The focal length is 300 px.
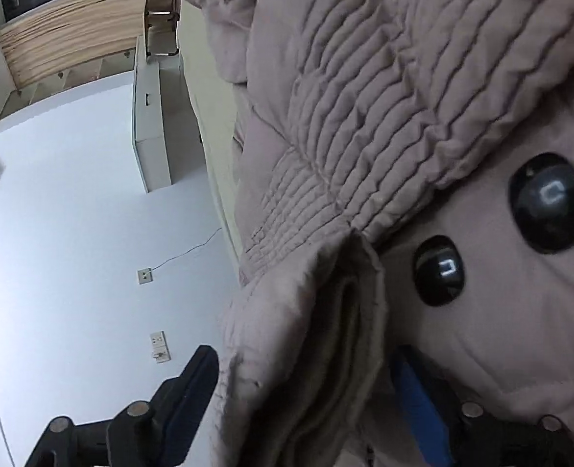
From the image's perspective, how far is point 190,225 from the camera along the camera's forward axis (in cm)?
196.0

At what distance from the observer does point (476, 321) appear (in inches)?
3.13

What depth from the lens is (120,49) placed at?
2118 mm

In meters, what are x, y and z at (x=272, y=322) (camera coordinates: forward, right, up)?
(0.087, -0.005, -0.026)

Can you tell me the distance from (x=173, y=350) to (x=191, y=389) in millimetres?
1772

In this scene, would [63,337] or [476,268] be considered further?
[63,337]

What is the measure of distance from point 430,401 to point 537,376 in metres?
0.035

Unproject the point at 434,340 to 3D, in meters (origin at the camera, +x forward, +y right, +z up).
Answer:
(0.098, 0.055, -0.039)

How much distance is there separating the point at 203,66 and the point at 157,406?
2.434ft

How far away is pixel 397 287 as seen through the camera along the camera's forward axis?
0.114 meters

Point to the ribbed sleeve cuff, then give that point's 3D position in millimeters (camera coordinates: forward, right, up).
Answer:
(301,371), at (88, 4, -43)

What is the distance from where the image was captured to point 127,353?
152.6 centimetres

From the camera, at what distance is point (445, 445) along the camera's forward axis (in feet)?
0.178

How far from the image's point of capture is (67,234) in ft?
5.686

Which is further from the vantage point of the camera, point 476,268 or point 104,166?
point 104,166

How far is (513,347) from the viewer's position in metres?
0.065

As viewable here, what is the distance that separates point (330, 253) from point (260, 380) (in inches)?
1.75

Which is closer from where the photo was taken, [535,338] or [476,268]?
[535,338]
